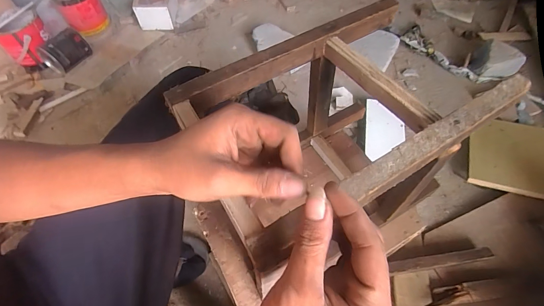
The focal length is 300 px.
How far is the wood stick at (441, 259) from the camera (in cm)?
63.6
